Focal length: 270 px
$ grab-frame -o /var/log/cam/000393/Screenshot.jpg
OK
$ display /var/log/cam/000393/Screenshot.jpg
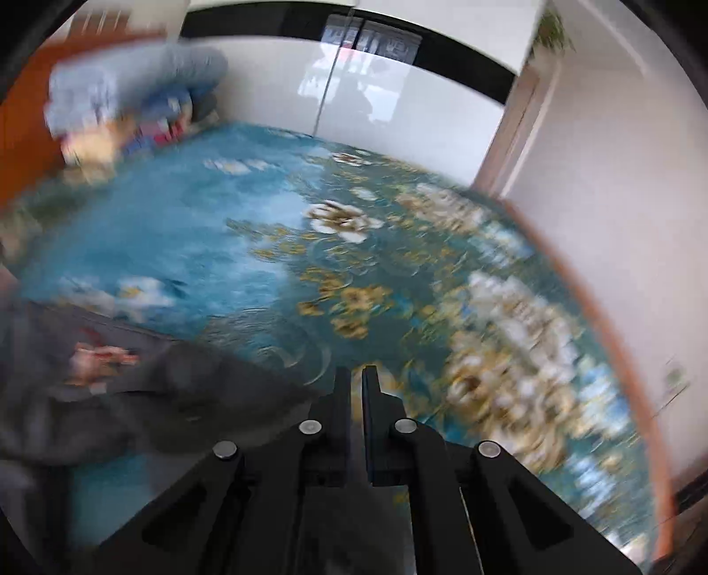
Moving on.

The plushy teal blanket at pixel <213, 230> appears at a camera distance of 15.9 inches.
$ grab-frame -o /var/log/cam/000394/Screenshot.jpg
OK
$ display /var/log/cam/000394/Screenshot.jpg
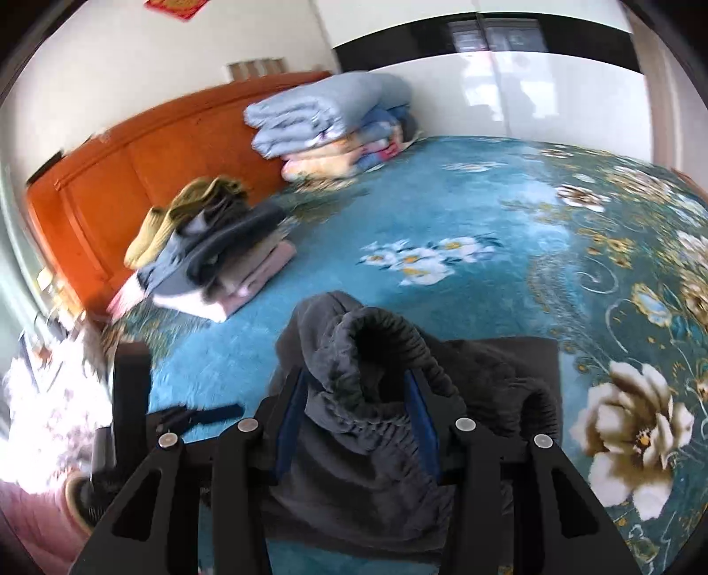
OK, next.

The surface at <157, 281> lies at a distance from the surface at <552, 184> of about 36.6 inches.
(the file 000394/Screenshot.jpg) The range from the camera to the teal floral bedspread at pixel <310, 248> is 22.1 inches.
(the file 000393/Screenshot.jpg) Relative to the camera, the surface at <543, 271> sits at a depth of 27.2 inches.
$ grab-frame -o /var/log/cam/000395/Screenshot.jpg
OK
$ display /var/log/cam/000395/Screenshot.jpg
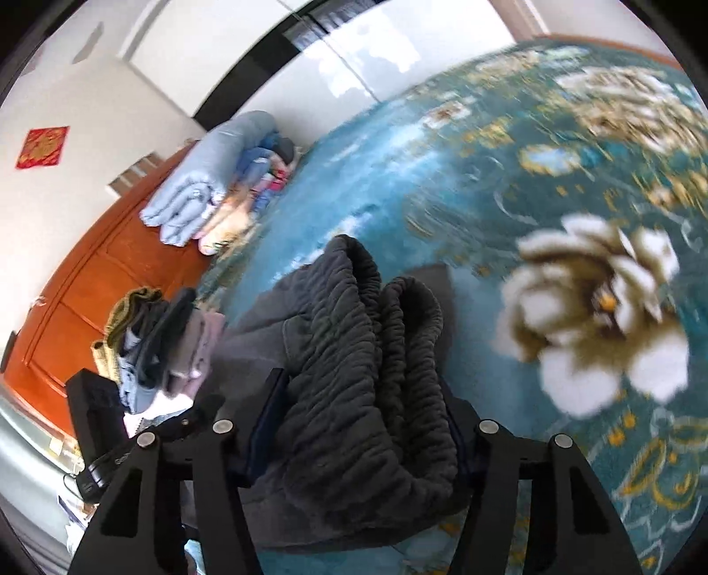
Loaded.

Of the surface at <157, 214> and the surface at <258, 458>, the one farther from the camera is the surface at <157, 214>.
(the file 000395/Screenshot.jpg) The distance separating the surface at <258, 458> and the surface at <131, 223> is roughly 50.3 inches.
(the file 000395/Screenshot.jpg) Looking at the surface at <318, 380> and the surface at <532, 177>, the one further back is the surface at <532, 177>.
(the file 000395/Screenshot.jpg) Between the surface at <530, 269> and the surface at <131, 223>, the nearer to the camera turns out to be the surface at <530, 269>.
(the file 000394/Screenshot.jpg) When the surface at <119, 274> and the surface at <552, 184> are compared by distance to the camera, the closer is the surface at <552, 184>.
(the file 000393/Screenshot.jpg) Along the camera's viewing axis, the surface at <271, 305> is 12.8 inches out.
